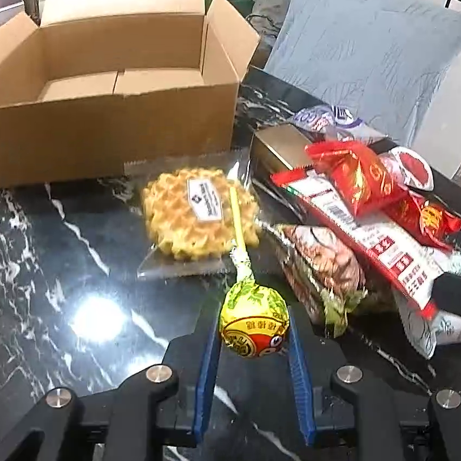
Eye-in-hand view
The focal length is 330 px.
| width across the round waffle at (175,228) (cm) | 7.8 |
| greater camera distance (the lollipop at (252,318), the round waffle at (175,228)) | round waffle |
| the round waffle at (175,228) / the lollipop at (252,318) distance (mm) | 122 |
